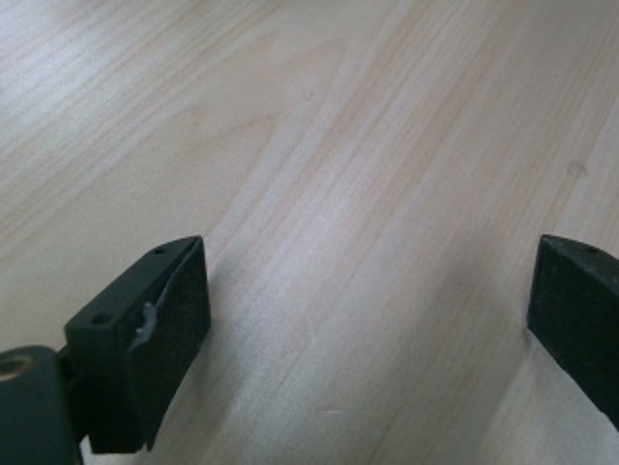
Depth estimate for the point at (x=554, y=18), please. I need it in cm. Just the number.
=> 15.4
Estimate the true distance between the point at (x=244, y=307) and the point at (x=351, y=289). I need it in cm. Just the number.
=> 2.8
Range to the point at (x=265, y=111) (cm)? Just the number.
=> 13.4
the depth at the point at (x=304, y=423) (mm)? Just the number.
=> 96
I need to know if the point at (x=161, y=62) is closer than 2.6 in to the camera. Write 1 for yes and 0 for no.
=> 0
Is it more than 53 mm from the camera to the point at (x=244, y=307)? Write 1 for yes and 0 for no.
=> 1
